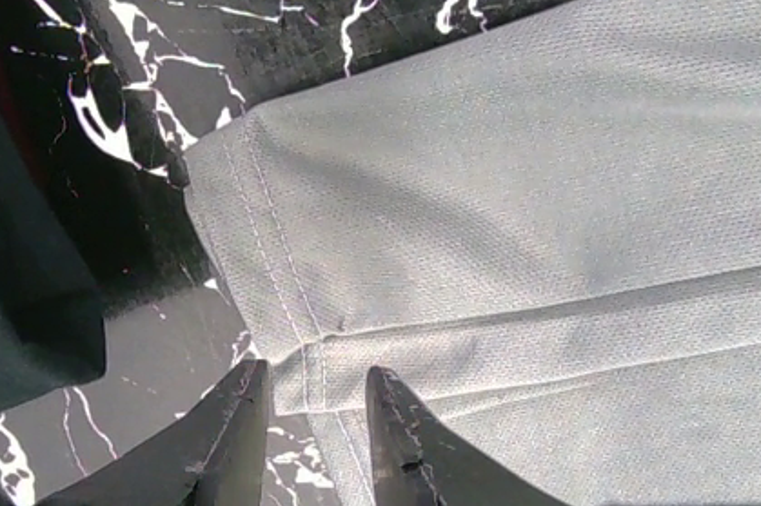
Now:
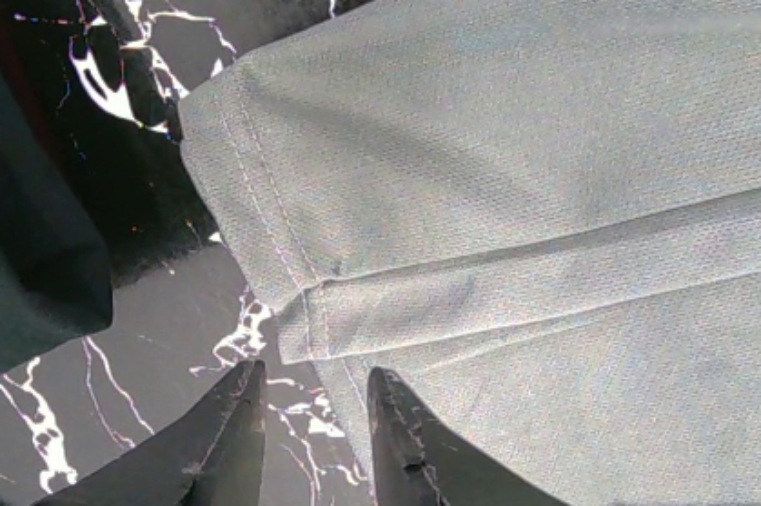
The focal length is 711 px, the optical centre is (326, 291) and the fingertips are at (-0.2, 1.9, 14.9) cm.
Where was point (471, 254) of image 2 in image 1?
[476, 316]
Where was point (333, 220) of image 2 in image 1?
[340, 277]
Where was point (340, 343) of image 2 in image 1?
[337, 397]
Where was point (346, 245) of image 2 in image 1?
[351, 302]
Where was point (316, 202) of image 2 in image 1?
[325, 259]
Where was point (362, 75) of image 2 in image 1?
[376, 134]
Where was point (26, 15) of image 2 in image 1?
[23, 48]
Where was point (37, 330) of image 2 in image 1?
[27, 380]
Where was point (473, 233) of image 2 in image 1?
[479, 296]
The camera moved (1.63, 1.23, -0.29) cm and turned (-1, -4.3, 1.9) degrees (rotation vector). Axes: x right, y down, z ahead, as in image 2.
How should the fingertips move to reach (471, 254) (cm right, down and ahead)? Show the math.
In image 1: (476, 316)
Lens distortion: small
Without the rotation = (476, 316) rotated by (1, 4.3, -1.9) degrees = (533, 298)
Parallax in x = 533 - 471 = 62 px
Pixels from centre = 533 - 326 = 207 px
Depth = (focal length * move right - pixels from centre * move ahead) / parallax = (711 * 1.63 - 207 * (-0.29)) / 62 = (1158.93 - (-60.03)) / 62 = 1218.96 / 62 = 19.7 cm
Right of the camera = (x - centre x) * depth / focal length = (471 - 326) * 19.7 / 711 = 4.0 cm
Down from the camera = (y - centre y) * depth / focal length = (254 - 291) * 19.7 / 711 = -1.0 cm
From the fingertips = (right, down, depth) - fingertips = (4.0, -1.0, 19.7) - (-0.2, 1.9, 14.9) = (4.2, -2.9, 4.8) cm
Would the fingertips close on that exact spot? no
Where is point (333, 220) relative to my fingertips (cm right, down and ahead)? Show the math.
In image 1: (340, 277)
Lens distortion: small
Without the rotation = (340, 277) rotated by (1, 4.3, -1.9) degrees = (393, 263)
Parallax in x = 393 - 333 = 60 px
Pixels from centre = 393 - 326 = 67 px
Depth = (focal length * move right - pixels from centre * move ahead) / parallax = (711 * 1.63 - 67 * (-0.29)) / 60 = (1158.93 - (-19.43)) / 60 = 1178.36 / 60 = 19.6 cm
Right of the camera = (x - centre x) * depth / focal length = (333 - 326) * 19.6 / 711 = 0.2 cm
Down from the camera = (y - centre y) * depth / focal length = (220 - 291) * 19.6 / 711 = -2.0 cm
From the fingertips = (right, down, depth) - fingertips = (0.2, -2.0, 19.6) - (-0.2, 1.9, 14.9) = (0.4, -3.9, 4.7) cm
Would the fingertips close on that exact spot? no
